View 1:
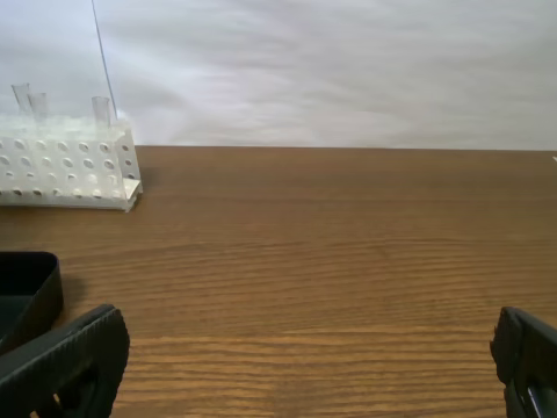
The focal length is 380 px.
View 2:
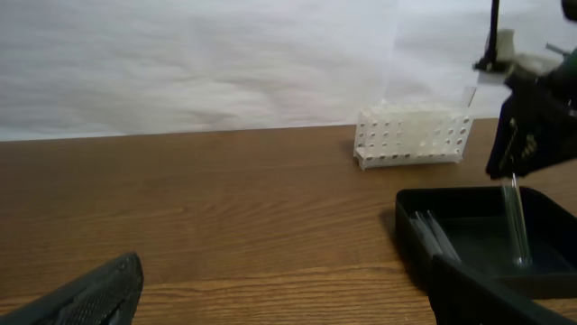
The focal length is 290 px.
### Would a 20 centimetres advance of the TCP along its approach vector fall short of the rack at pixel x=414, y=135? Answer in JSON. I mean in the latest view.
{"answer": true}

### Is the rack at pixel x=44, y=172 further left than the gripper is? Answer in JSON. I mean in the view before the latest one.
{"answer": true}

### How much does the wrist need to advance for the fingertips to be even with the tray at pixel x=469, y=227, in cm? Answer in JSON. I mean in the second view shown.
{"answer_cm": 23.1}

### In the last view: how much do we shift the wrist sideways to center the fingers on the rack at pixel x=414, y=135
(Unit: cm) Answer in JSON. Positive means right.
{"right_cm": 18.8}

